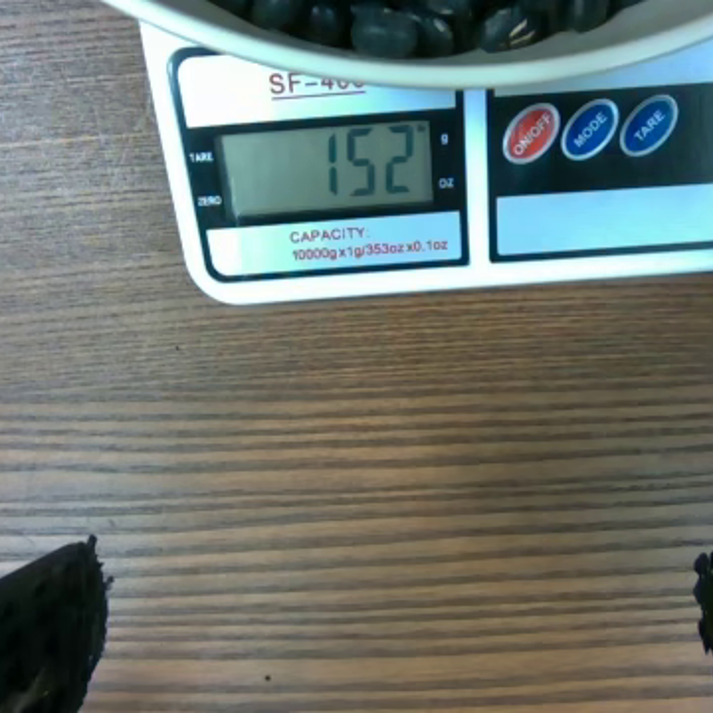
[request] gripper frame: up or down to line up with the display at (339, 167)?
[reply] up
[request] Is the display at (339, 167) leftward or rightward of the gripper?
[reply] left
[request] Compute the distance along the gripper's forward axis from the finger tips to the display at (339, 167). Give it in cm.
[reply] 9.2
